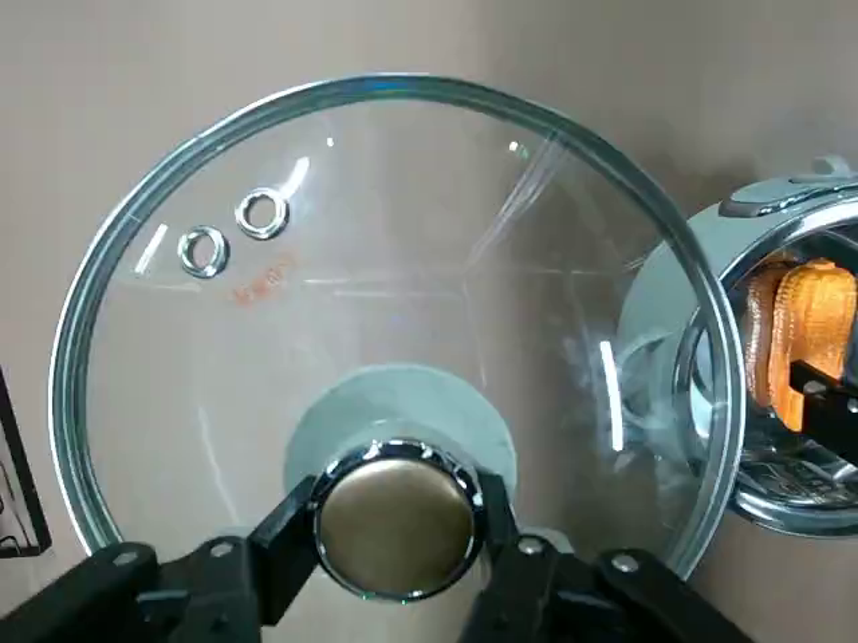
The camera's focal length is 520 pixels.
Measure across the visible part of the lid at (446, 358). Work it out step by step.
Physical size: about 23.2 cm
Edge pixels: (52, 358), (738, 358)
Size in pixels = 738 - 52 = 686 px
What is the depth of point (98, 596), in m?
0.090
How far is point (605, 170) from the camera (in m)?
0.182
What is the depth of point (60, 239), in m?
0.466
